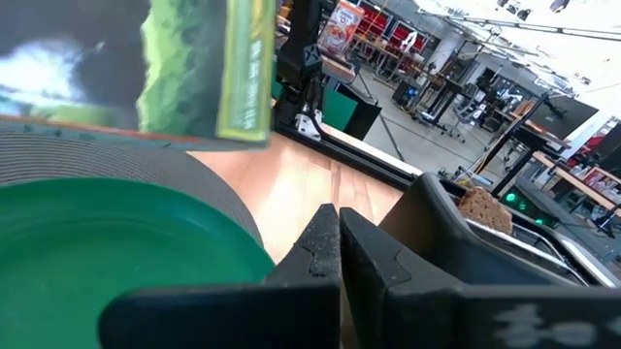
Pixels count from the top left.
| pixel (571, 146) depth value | 3.2m |
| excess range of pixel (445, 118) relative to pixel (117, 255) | 4.6m |
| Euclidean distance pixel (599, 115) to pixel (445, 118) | 1.9m |
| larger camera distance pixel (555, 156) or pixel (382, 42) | pixel (382, 42) |
